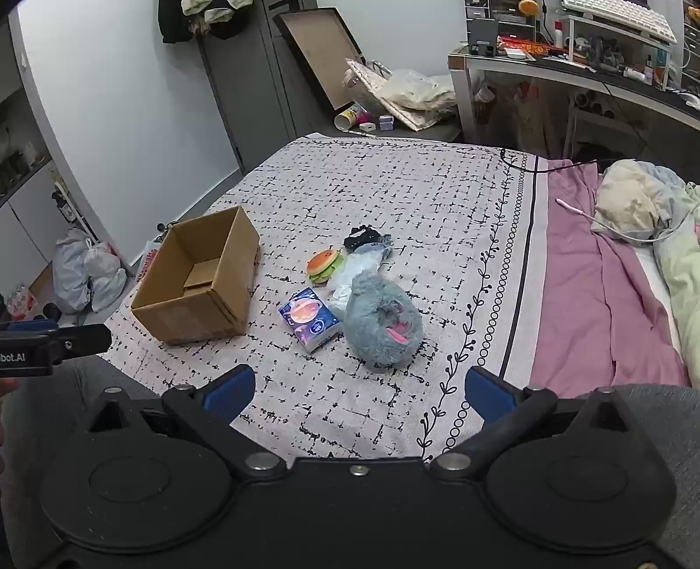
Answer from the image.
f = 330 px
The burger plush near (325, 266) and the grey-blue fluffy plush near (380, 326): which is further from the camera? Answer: the burger plush
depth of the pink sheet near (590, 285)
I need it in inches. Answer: around 15.1 in
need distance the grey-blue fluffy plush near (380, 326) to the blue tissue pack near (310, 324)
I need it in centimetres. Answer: around 10.0 cm
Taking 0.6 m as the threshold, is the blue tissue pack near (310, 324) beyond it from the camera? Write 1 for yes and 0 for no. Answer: 0
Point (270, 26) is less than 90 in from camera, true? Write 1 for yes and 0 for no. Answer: 1
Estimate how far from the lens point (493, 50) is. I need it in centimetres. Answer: around 55.4 cm
